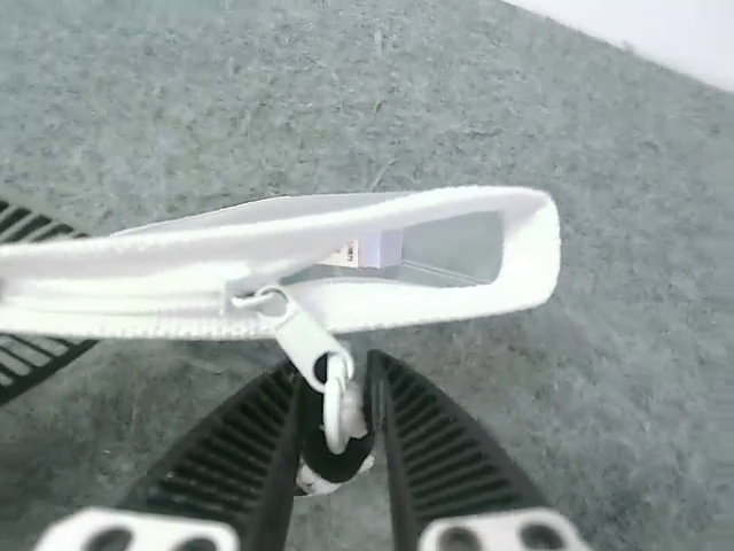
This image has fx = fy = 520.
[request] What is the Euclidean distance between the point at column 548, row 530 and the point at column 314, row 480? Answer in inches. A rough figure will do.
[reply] 2 inches
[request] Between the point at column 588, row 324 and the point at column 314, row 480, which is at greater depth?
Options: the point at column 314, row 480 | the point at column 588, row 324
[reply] the point at column 588, row 324
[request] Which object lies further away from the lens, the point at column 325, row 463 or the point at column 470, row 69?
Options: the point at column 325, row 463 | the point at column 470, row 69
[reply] the point at column 470, row 69
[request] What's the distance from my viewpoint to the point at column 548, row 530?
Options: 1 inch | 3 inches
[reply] 3 inches
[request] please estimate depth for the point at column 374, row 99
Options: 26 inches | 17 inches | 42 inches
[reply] 17 inches
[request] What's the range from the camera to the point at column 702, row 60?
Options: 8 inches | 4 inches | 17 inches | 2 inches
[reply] 17 inches
